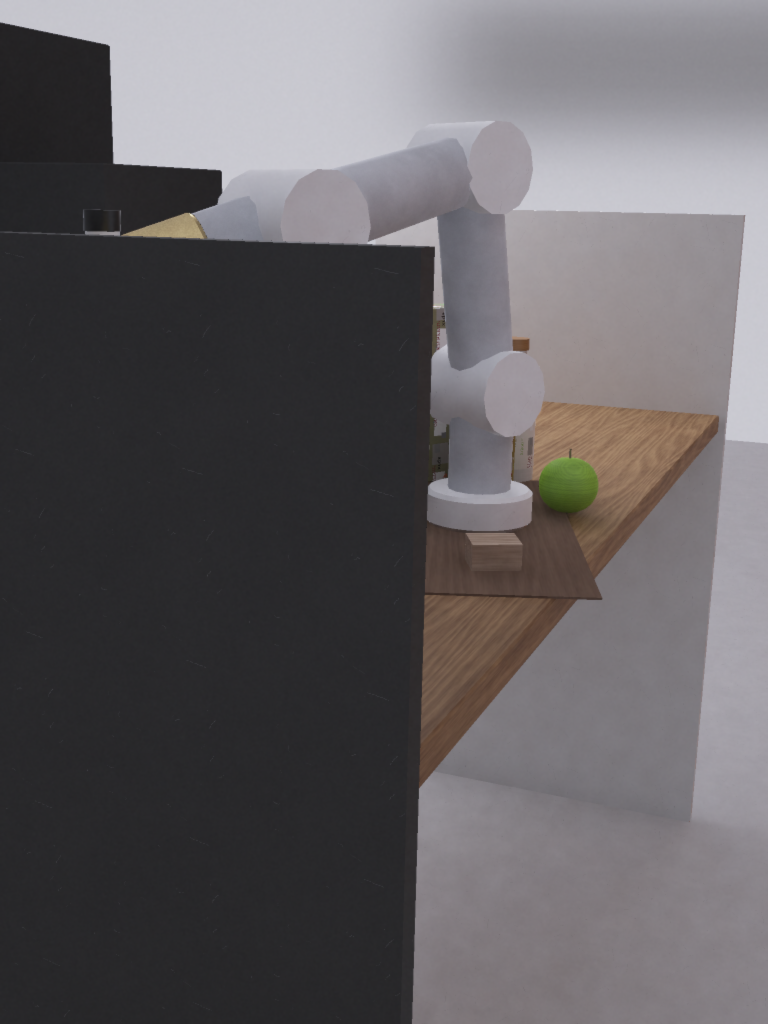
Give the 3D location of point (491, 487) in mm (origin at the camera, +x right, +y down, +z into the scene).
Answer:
(106, -24, 1210)

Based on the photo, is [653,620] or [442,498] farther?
[653,620]

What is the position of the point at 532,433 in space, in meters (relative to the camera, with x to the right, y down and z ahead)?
(0.172, -0.091, 1.424)

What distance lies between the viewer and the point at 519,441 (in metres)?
1.42

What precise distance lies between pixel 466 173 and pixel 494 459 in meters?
0.28

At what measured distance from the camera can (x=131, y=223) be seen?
9.843 ft

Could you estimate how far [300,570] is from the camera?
68.1cm

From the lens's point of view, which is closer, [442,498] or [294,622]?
[294,622]

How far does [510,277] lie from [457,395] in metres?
0.87

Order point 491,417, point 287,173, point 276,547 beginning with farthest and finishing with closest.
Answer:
point 491,417 > point 287,173 > point 276,547

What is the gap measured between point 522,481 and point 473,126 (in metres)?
0.46

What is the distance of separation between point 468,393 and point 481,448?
0.193ft

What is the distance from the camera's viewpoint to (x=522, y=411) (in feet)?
3.92

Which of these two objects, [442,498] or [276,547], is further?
[442,498]

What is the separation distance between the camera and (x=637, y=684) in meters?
2.07

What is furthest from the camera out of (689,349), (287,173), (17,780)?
(689,349)

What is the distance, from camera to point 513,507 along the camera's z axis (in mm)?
1200

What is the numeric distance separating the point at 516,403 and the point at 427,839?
3.446 ft

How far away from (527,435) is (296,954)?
31.26 inches

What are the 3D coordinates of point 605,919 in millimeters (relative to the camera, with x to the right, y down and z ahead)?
(324, 596, 1801)

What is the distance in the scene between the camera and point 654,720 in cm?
207.4

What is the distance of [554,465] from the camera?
1272mm

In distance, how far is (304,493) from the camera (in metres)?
0.67
